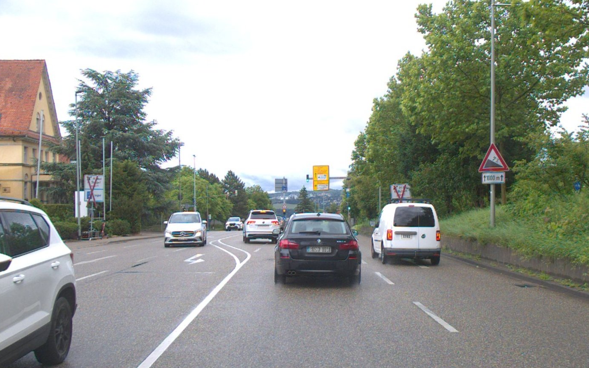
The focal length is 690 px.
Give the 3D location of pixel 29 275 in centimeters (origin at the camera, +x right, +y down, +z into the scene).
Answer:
(-225, 74, 587)

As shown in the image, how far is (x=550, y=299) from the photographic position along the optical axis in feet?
40.4

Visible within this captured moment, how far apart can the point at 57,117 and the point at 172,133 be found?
1376 cm

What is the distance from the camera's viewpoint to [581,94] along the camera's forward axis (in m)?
27.8

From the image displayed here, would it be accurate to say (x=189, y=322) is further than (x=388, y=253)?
No

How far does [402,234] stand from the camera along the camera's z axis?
64.2 ft

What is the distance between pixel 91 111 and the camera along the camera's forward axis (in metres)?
66.0

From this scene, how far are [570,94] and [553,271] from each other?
588 inches

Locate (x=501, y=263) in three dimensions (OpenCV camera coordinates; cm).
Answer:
(600, 218, 1963)

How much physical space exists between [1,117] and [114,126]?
11.3 meters

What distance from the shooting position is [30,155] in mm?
67908

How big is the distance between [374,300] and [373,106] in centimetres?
3808

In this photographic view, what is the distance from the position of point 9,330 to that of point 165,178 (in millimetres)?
60515

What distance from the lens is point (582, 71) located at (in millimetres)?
26922

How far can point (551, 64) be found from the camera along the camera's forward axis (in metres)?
29.0

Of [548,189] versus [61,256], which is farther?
[548,189]

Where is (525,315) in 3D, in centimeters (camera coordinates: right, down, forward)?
(350, 190, 1023)

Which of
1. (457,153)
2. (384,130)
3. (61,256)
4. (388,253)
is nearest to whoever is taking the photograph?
(61,256)

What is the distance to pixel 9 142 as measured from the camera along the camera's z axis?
66.0 metres

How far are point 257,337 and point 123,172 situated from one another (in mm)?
50151

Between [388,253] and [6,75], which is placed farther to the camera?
[6,75]

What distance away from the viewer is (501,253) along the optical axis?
19820mm

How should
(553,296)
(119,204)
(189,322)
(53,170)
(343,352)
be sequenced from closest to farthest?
(343,352) → (189,322) → (553,296) → (119,204) → (53,170)
